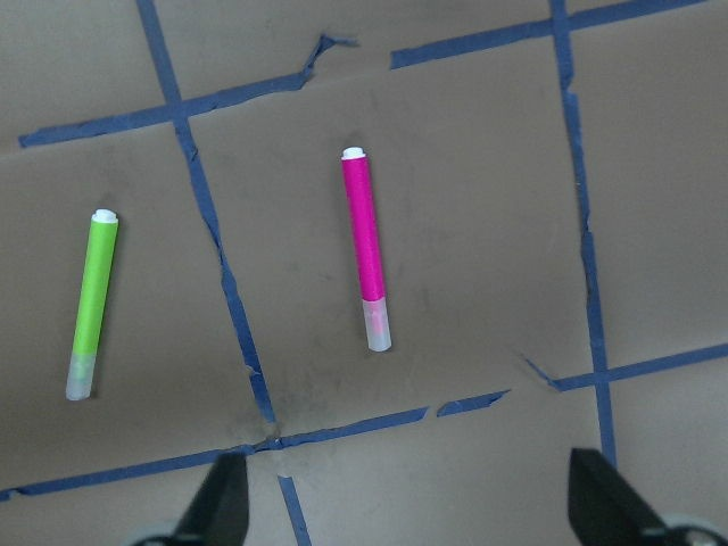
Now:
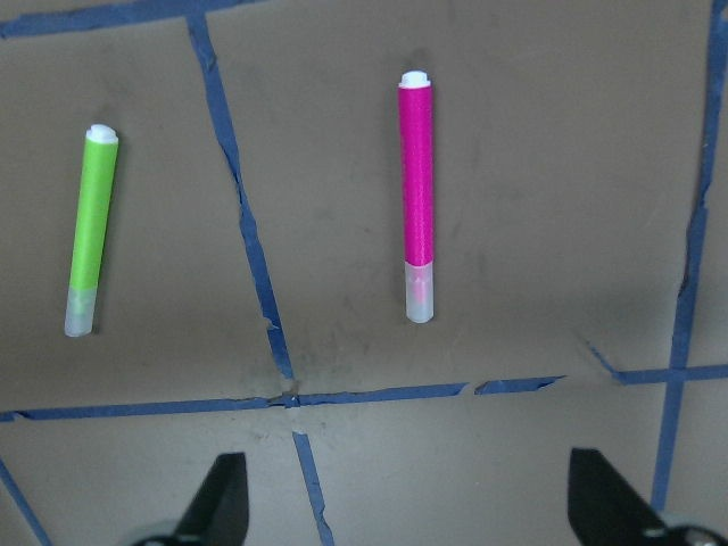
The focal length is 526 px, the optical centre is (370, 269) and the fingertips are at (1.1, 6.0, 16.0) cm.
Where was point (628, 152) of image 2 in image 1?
[523, 195]
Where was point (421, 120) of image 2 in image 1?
[362, 182]
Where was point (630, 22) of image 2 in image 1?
[506, 100]
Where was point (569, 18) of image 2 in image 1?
[461, 101]
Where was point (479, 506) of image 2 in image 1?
[456, 532]
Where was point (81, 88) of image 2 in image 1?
[87, 181]
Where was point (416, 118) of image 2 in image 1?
[358, 182]
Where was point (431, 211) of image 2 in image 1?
[378, 254]
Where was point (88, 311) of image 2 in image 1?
[88, 375]
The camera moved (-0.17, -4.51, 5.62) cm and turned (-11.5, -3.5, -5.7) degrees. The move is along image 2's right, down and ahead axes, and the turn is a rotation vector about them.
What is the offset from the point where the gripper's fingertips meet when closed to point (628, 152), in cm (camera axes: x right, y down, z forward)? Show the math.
In image 1: (523, 195)
Lens distortion: small
Corrected for the turn = (523, 195) rotated by (11.5, 3.5, 5.7) degrees = (580, 99)
Parallax in y = 99 - 152 = -53 px
Pixels from centre = 99 - 269 = -170 px
Depth = (focal length · move down - pixels from centre · move ahead) / parallax = (526 · (-4.51) - (-170) · 5.62) / (-53) = (-2372.26 - (-955.4)) / (-53) = -1416.86 / (-53) = 26.7 cm
Right of the camera = (x - centre x) · depth / focal length = (628 - 370) · 26.7 / 526 = 13.1 cm
Down from the camera = (y - centre y) · depth / focal length = (152 - 269) · 26.7 / 526 = -5.9 cm
Offset = (right, down, depth) - fingertips = (13.1, -5.9, 26.7) - (1.1, 6.0, 16.0) = (12.0, -11.9, 10.7) cm
Between the fingers? no
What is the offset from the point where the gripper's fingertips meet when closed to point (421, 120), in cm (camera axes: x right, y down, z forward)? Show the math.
In image 1: (362, 182)
Lens distortion: small
Corrected for the turn = (362, 182) rotated by (11.5, 3.5, 5.7) degrees = (409, 69)
Parallax in y = 69 - 120 = -51 px
Pixels from centre = 69 - 269 = -200 px
Depth = (focal length · move down - pixels from centre · move ahead) / parallax = (526 · (-4.51) - (-200) · 5.62) / (-51) = (-2372.26 - (-1124)) / (-51) = -1248.26 / (-51) = 24.5 cm
Right of the camera = (x - centre x) · depth / focal length = (421 - 370) · 24.5 / 526 = 2.4 cm
Down from the camera = (y - centre y) · depth / focal length = (120 - 269) · 24.5 / 526 = -6.9 cm
Offset = (right, down, depth) - fingertips = (2.4, -6.9, 24.5) - (1.1, 6.0, 16.0) = (1.3, -12.9, 8.5) cm
Between the fingers? no
